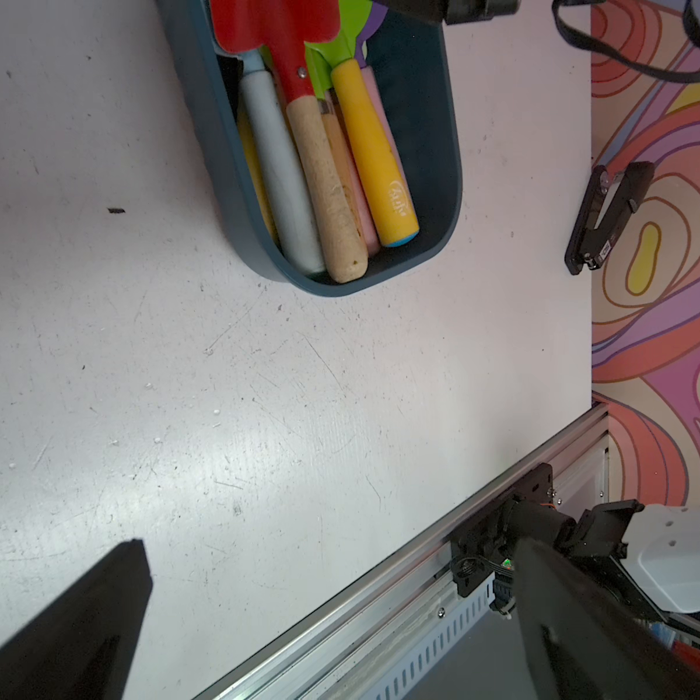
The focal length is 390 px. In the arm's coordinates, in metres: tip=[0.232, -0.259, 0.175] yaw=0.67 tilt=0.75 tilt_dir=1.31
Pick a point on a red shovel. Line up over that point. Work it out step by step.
Red shovel: at (277, 25)
Spot straight below the gripper: (158, 425)
Error right in the image ≈ 0.048 m
Error up in the image ≈ 0.198 m
Image right, in the arm's axes = (cos(yaw), sin(yaw)) = (cos(0.67), sin(0.67)) = (0.784, 0.621)
Image up, in the arm's axes = (-sin(yaw), cos(yaw)) = (-0.621, 0.784)
Move = error right · image right + error up · image up = 0.048 · (0.784, 0.621) + 0.198 · (-0.621, 0.784) = (-0.085, 0.185) m
Target = tip + move = (0.232, -0.259) + (-0.085, 0.185) = (0.147, -0.074) m
Length of the move = √((-0.085)² + 0.185²) = 0.204 m
Already lined up (within 0.02 m)? 0.204 ≥ 0.02, so no
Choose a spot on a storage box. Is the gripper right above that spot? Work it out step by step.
Storage box: at (405, 47)
Spot straight below the gripper: (158, 425)
Error right in the image ≈ 0.151 m
Error up in the image ≈ 0.230 m
Image right, in the arm's axes = (cos(yaw), sin(yaw)) = (cos(0.67), sin(0.67)) = (0.784, 0.621)
Image up, in the arm's axes = (-sin(yaw), cos(yaw)) = (-0.621, 0.784)
Move = error right · image right + error up · image up = 0.151 · (0.784, 0.621) + 0.230 · (-0.621, 0.784) = (-0.024, 0.274) m
Target = tip + move = (0.232, -0.259) + (-0.024, 0.274) = (0.208, 0.015) m
Length of the move = √((-0.024)² + 0.274²) = 0.275 m
Lined up (within 0.02 m)? 0.275 ≥ 0.02, so no
